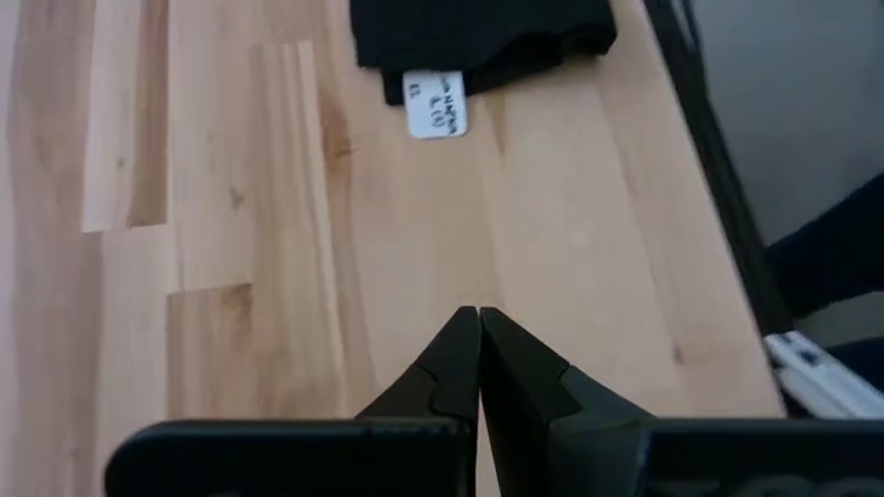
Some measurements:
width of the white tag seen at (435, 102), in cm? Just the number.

3.7

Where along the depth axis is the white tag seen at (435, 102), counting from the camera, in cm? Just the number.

27.0

